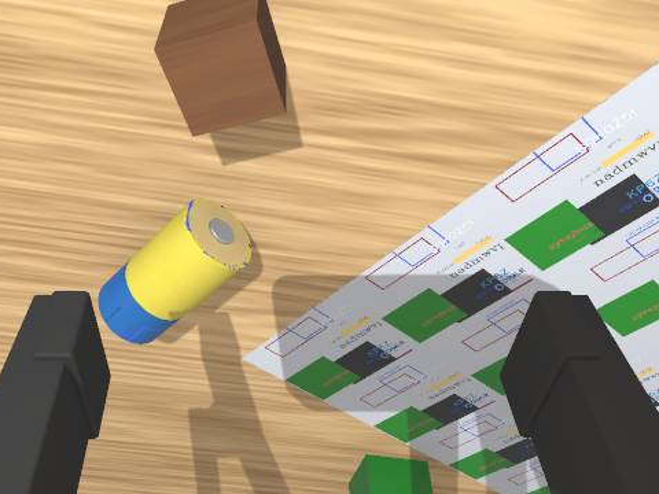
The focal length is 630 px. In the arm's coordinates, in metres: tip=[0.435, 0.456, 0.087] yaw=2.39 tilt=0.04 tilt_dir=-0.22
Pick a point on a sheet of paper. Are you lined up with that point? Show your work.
Sheet of paper: pixel (512, 243)
Spot straight below the gripper: (301, 110)
Gap right in the picture ≈ 0.074 m
Gap up in the picture ≈ -0.048 m
Picture right, in the arm's axes = (cos(yaw), sin(yaw)) = (cos(2.39), sin(2.39)) = (-0.731, 0.683)
Picture up, in the arm's axes = (-sin(yaw), cos(yaw)) = (-0.683, -0.731)
Move = gap right × picture right + gap up × picture up = 0.074 × (-0.731, 0.683) + (-0.048) × (-0.683, -0.731) = (-0.021, 0.086) m
New position = tip + move = (0.435, 0.456) + (-0.021, 0.086) = (0.414, 0.542) m
Distance to move = √((-0.021)² + 0.086²) = 0.089 m
Lined up (within 0.02 m)? 0.089 ≥ 0.02, so no
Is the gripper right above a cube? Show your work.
Cube: pixel (223, 62)
Spot straight below the gripper: (301, 110)
Gap right in the picture ≈ -0.019 m
Gap up in the picture ≈ 0.026 m
Picture right, in the arm's axes = (cos(yaw), sin(yaw)) = (cos(2.39), sin(2.39)) = (-0.731, 0.683)
Picture up, in the arm's axes = (-sin(yaw), cos(yaw)) = (-0.683, -0.731)
Move = gap right × picture right + gap up × picture up = -0.019 × (-0.731, 0.683) + 0.026 × (-0.683, -0.731) = (-0.004, -0.032) m
New position = tip + move = (0.435, 0.456) + (-0.004, -0.032) = (0.431, 0.424) m
Distance to move = √((-0.004)² + (-0.032)²) = 0.032 m
Lined up (within 0.02 m)? 0.032 ≥ 0.02, so no
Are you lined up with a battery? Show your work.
Battery: pixel (175, 272)
Spot straight below the gripper: (301, 110)
Gap right in the picture ≈ -0.035 m
Gap up in the picture ≈ -0.041 m
Picture right, in the arm's axes = (cos(yaw), sin(yaw)) = (cos(2.39), sin(2.39)) = (-0.731, 0.683)
Picture up, in the arm's axes = (-sin(yaw), cos(yaw)) = (-0.683, -0.731)
Move = gap right × picture right + gap up × picture up = -0.035 × (-0.731, 0.683) + (-0.041) × (-0.683, -0.731) = (0.054, 0.006) m
New position = tip + move = (0.435, 0.456) + (0.054, 0.006) = (0.489, 0.462) m
Distance to move = √(0.054² + 0.006²) = 0.054 m
Lined up (within 0.02 m)? 0.054 ≥ 0.02, so no
